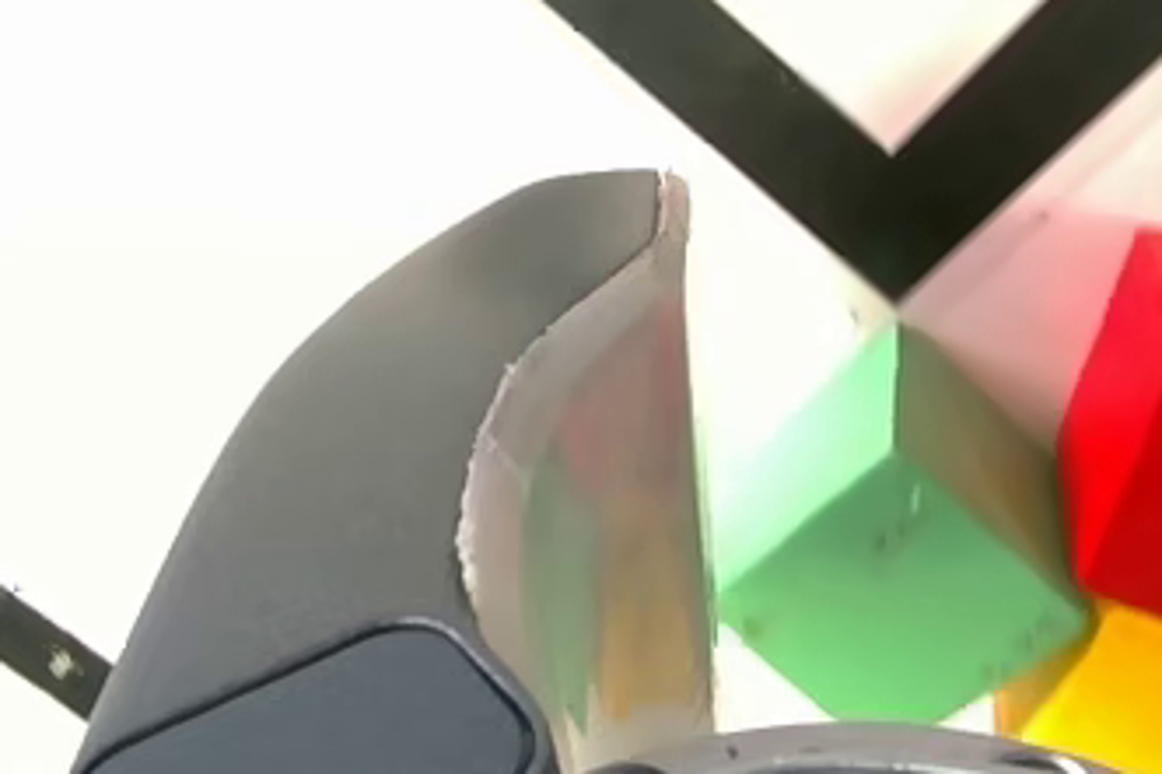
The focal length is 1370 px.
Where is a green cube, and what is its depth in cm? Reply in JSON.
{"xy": [890, 565], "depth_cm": 18.9}
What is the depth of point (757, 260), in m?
0.216
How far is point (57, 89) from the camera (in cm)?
22.4
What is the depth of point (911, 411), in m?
0.194
